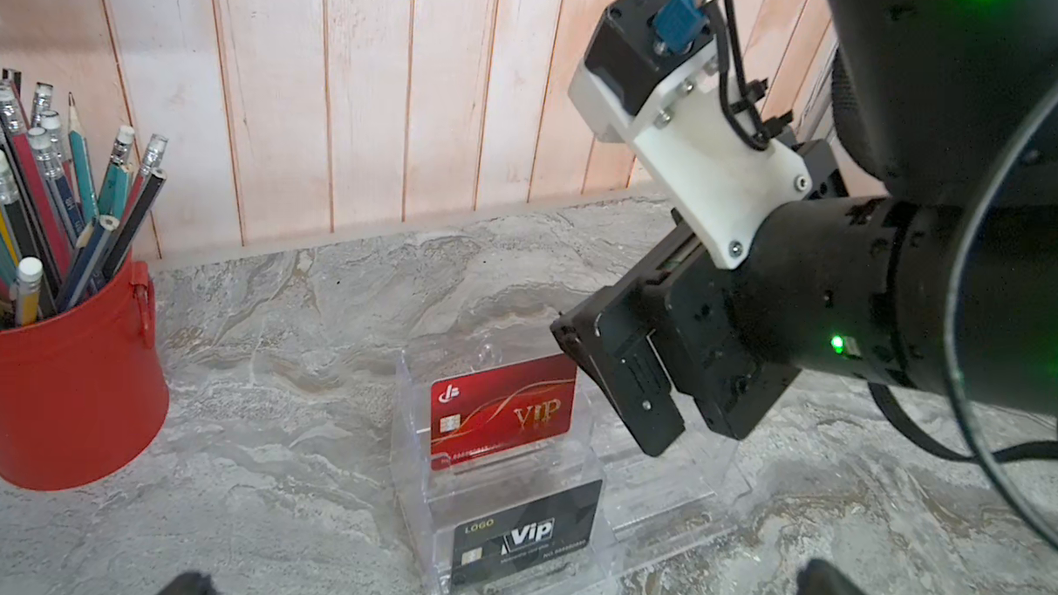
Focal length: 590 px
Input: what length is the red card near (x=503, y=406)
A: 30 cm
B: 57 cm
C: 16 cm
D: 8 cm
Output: D
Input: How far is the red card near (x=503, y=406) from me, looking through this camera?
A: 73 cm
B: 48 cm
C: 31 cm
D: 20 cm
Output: C
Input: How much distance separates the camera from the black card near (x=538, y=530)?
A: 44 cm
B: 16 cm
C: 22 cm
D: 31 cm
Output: D
